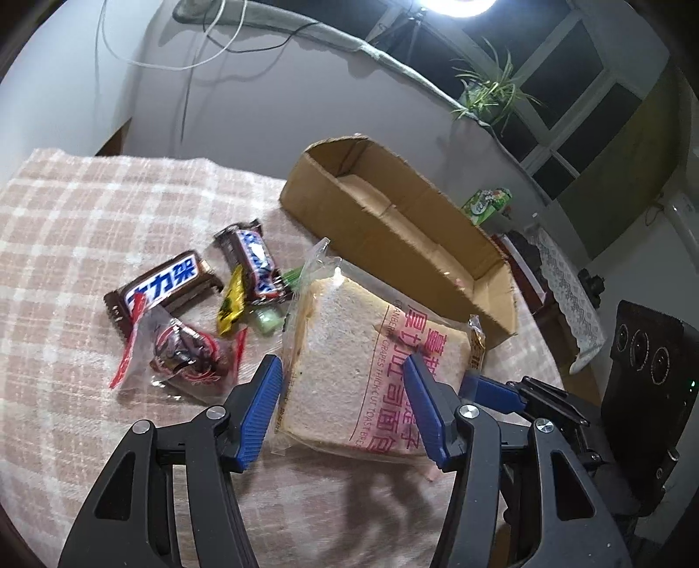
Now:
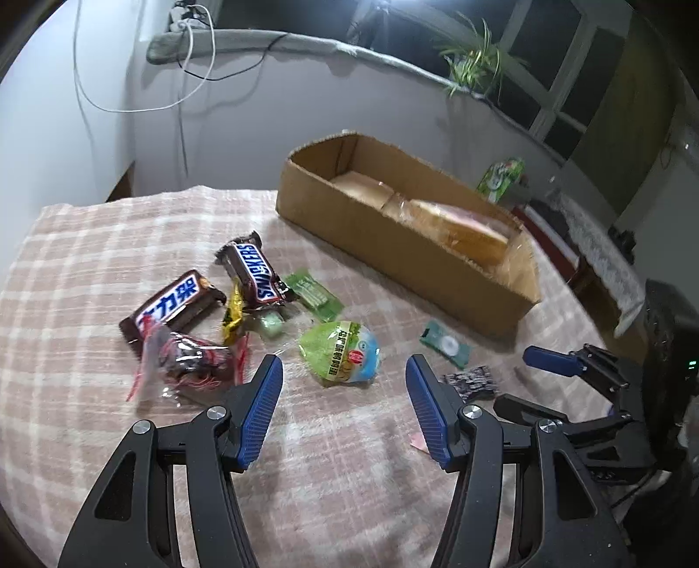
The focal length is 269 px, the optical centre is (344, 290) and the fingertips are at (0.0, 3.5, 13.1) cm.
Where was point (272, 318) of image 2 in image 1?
[269, 314]
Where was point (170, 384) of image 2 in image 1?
[162, 374]
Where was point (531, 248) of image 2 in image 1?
[511, 279]
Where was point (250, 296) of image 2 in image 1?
[249, 288]
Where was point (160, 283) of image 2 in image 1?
[152, 258]
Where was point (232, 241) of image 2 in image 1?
[233, 225]
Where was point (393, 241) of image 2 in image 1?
[389, 253]
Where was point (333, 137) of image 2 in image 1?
[346, 138]
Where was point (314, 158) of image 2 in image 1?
[325, 155]
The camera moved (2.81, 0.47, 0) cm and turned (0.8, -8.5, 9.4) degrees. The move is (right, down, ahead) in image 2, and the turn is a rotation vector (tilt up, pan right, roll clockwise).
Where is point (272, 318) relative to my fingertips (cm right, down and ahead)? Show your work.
In image 1: (269, 314)
Lens distortion: small
Without the rotation = (269, 314) rotated by (-0.8, 8.5, -9.4) degrees = (315, 325)
Disparity in x = 315 − 272 = 43 px
Pixels from centre = 315 − 344 = -29 px
Depth = (focal length × move right − pixels from centre × move ahead) ÷ disparity = (269 × 2.81 − (-29) × 0) ÷ 43 = (755.89 − 0) ÷ 43 = 755.89 ÷ 43 = 17.6 cm
Right of the camera ≈ -4.9 cm
Down from the camera ≈ 1.9 cm
From the fingertips = (right, down, depth) − fingertips = (-4.9, 1.9, 17.6) − (0.0, 3.5, 13.1) = (-4.9, -1.6, 4.5) cm
If I closed now, would that point be between the fingertips? no
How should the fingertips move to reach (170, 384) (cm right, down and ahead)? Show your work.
In image 1: (162, 374)
Lens distortion: too large to triangulate
Estimated depth ≈ 11.2 cm
Right of the camera ≈ -9.0 cm
Down from the camera ≈ 4.9 cm
From the fingertips = (right, down, depth) − fingertips = (-9.0, 4.9, 11.2) − (0.0, 3.5, 13.1) = (-9.0, 1.4, -1.9) cm
If I closed now, would that point be between the fingertips? no
